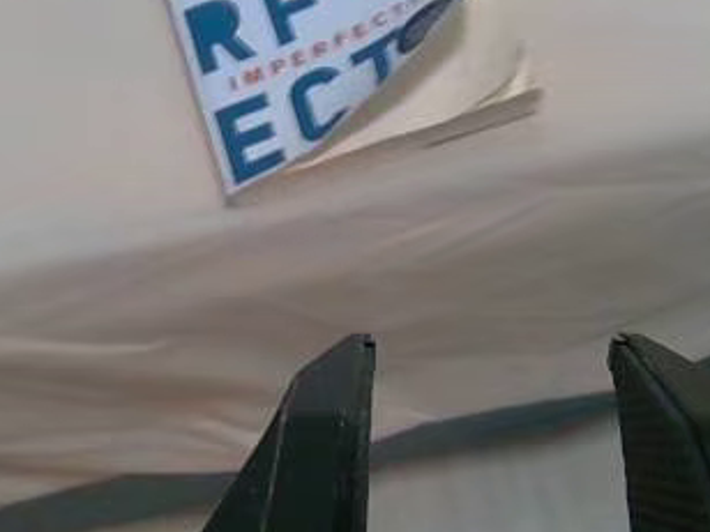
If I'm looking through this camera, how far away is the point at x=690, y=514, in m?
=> 0.08 metres.
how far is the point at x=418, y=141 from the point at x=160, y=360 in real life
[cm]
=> 16 centimetres.
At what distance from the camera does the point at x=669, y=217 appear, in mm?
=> 452 millimetres.
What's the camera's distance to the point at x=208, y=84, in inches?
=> 18 inches.
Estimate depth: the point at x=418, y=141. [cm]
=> 42 centimetres.
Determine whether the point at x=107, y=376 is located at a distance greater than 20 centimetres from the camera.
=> Yes.
